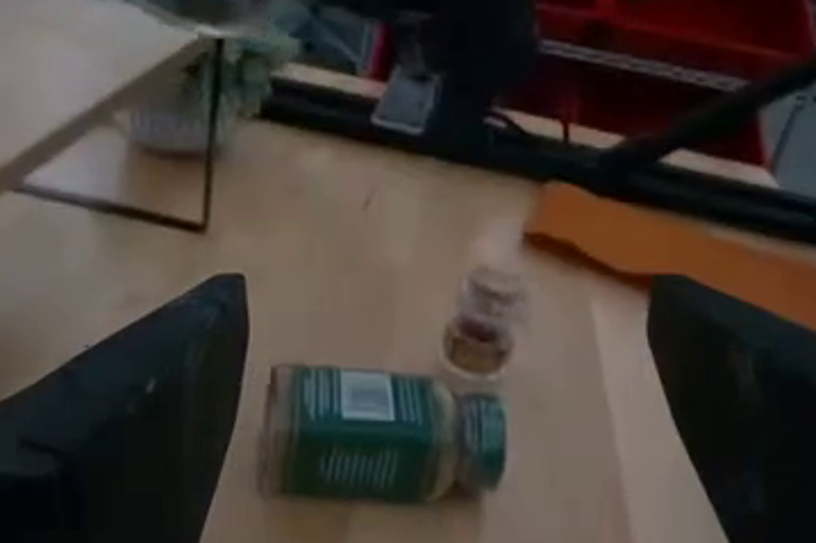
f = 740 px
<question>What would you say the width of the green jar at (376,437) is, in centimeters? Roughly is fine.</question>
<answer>I'd say 5 cm.</answer>
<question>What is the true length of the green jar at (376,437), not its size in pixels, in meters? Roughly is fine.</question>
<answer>Maybe 0.11 m.</answer>
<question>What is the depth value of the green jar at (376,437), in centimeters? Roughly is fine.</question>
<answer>It's 31 cm away.</answer>
